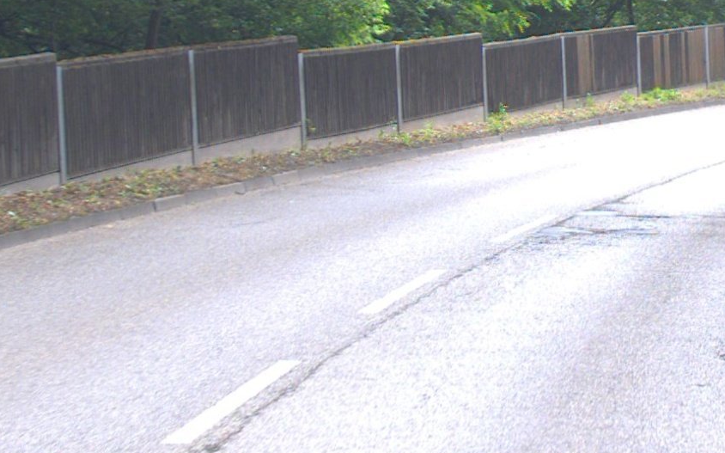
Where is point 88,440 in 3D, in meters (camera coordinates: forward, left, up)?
(12.07, 1.11, -0.86)

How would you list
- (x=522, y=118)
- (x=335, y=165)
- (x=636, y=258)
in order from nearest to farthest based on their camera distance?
(x=636, y=258)
(x=335, y=165)
(x=522, y=118)

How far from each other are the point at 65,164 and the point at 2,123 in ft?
5.47

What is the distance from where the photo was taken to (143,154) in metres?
26.4

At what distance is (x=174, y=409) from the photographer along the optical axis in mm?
13059

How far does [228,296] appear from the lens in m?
18.4

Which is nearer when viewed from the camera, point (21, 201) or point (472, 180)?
point (21, 201)

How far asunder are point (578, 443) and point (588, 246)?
10930mm

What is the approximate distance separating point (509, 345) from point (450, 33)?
2944 cm

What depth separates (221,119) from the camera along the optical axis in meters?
28.8

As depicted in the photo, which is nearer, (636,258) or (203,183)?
(636,258)

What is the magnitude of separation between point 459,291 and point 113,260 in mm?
3041

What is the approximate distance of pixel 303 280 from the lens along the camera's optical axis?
19639 millimetres

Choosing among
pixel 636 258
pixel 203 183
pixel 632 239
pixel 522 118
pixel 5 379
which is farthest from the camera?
pixel 522 118

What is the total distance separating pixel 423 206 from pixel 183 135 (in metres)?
2.39

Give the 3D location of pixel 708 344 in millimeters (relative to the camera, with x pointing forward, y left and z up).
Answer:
(16322, -1918, -649)

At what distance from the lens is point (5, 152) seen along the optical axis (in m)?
22.7

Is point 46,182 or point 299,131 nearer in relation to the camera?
point 46,182

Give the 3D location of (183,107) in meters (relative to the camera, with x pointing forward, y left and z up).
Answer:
(27.55, 1.68, 1.11)

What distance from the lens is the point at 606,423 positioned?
1286 cm

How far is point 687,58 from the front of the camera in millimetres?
48672

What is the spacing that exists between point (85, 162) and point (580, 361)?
1014 cm

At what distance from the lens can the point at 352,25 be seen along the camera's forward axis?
38196 millimetres
